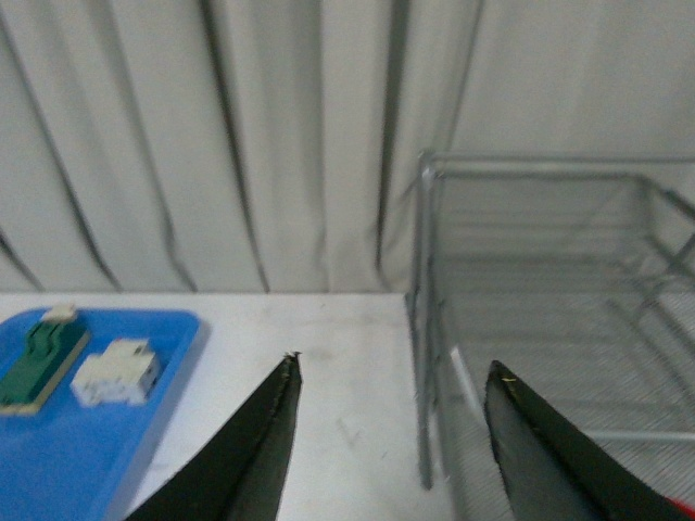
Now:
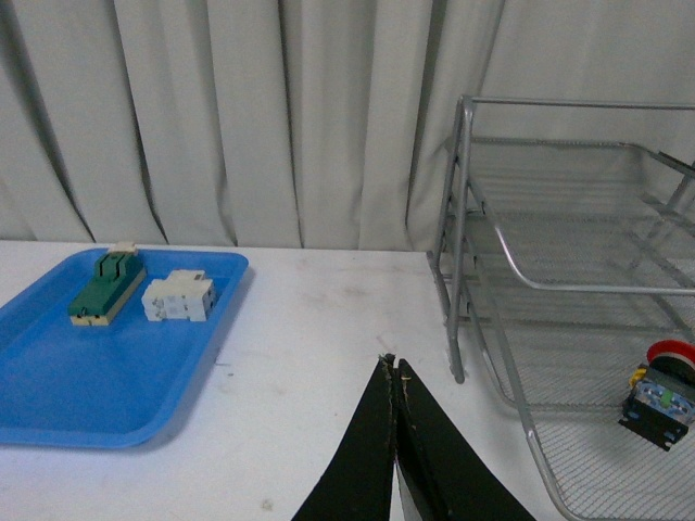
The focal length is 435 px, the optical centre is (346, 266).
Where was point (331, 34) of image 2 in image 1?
[273, 65]
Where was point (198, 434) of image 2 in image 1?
out of view
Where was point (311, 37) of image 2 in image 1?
[248, 71]
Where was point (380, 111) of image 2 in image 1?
[338, 151]
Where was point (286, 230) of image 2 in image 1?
[246, 275]
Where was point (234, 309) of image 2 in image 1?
[182, 382]
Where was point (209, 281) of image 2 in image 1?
[150, 355]
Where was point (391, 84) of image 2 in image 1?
[348, 121]
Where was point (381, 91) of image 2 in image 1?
[337, 129]
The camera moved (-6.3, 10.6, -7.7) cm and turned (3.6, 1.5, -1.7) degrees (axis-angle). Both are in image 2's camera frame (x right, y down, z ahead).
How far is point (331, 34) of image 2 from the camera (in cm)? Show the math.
Match in image 1: (273, 65)
Lens distortion: small
Corrected for the turn = (273, 65) rotated by (-3.6, -1.5, 1.7) degrees = (269, 94)
Shift in x = 269 - 331 = -62 px
Pixels from centre = 269 - 346 = -77 px
Depth = (focal length * move right - pixels from centre * move ahead) / shift = (435 * (-6.3) - (-77) * (-7.7)) / (-62) = (-2740.5 - 592.9) / (-62) = -3333.4 / (-62) = 53.8 cm
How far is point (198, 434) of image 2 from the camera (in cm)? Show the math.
Match in image 1: out of view, so can't triangulate
Depth by eye ≈ 39.6 cm
